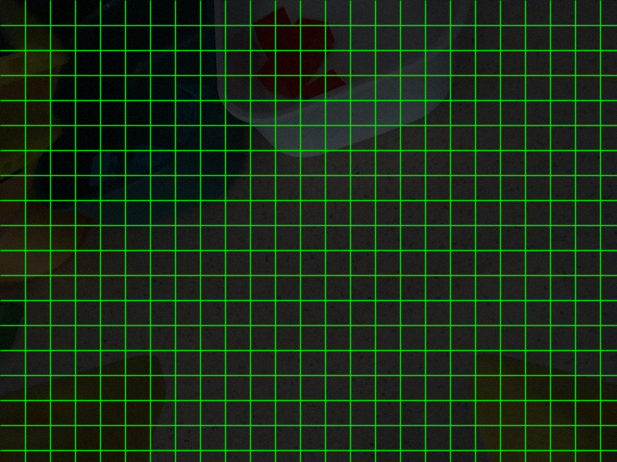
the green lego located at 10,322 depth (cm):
32
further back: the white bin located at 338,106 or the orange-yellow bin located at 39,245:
orange-yellow bin
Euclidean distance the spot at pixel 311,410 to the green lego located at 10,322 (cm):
28
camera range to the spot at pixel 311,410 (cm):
21
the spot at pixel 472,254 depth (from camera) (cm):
22
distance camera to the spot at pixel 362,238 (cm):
24
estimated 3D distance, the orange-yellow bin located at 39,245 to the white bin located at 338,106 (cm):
27
